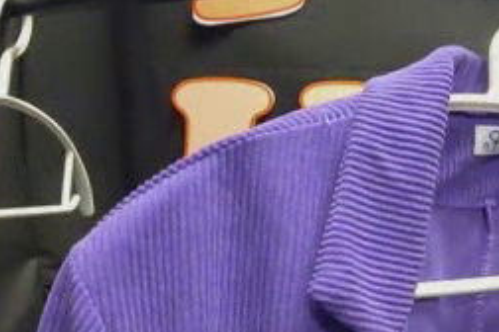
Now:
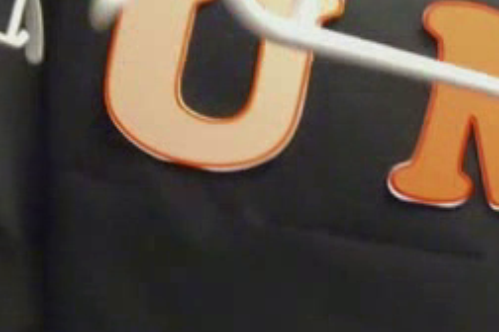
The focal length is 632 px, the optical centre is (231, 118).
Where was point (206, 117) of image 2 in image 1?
hidden
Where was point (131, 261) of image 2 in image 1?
out of view
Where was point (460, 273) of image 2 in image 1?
out of view
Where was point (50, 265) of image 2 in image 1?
out of view
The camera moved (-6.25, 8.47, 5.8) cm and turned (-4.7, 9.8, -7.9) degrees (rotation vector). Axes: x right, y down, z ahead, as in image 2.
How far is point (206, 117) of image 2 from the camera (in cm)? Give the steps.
Same point in image 1: hidden, so can't triangulate
Depth ≈ 86.2 cm
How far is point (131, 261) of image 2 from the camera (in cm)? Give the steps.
Same point in image 1: out of view, so can't triangulate
Depth ≈ 88.8 cm
